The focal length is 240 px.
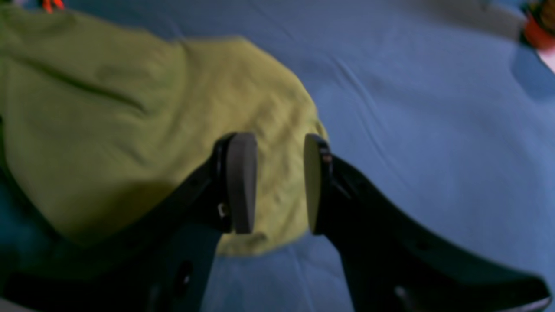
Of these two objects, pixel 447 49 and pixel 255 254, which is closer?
pixel 255 254

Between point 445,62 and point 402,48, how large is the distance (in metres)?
0.05

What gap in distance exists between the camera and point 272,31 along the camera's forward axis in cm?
29.3

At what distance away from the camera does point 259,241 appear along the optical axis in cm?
19.8

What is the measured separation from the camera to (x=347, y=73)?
26.4cm

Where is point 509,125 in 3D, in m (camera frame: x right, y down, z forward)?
(0.227, -0.030, 0.230)

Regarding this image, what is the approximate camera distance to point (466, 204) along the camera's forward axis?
0.21 metres

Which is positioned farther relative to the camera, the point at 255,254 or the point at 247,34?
the point at 247,34

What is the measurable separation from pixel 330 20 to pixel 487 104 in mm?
195

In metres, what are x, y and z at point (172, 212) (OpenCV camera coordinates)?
(-0.030, 0.016, 0.067)

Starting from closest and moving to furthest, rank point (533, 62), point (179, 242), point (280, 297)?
point (179, 242) → point (280, 297) → point (533, 62)

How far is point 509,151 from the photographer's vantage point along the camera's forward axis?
22.2 cm

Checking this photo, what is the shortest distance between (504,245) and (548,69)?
0.662ft

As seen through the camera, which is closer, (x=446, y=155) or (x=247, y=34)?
(x=446, y=155)

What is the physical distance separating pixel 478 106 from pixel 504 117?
0.081 ft

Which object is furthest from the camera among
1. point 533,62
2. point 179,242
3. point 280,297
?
point 533,62

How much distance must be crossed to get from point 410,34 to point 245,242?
0.29 meters

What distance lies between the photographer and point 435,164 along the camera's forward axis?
0.730 feet

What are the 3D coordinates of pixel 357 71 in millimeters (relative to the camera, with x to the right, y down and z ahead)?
(88, -94, 263)

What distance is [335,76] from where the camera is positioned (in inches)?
10.36

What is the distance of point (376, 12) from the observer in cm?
29.2

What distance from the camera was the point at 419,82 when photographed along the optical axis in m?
0.25
